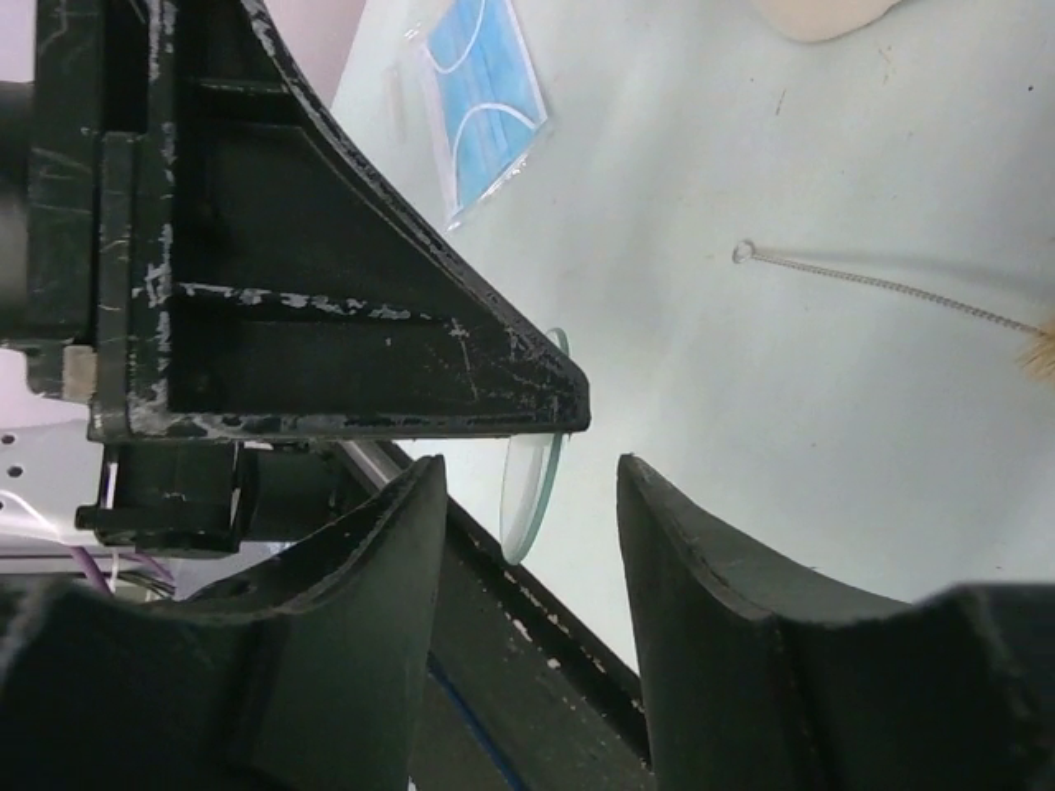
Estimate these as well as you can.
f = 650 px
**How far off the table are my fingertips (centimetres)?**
I'd estimate 12.3 centimetres.

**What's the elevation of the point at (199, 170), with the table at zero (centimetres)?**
It's 19.9 centimetres up.

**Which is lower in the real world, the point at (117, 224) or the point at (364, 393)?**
The point at (364, 393) is lower.

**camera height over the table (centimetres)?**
The camera is at 22.7 centimetres.

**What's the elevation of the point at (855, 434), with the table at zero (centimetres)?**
Its height is 0.0 centimetres.

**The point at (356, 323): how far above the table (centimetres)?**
It's 17.1 centimetres up.

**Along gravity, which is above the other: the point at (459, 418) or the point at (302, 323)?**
It's the point at (302, 323).

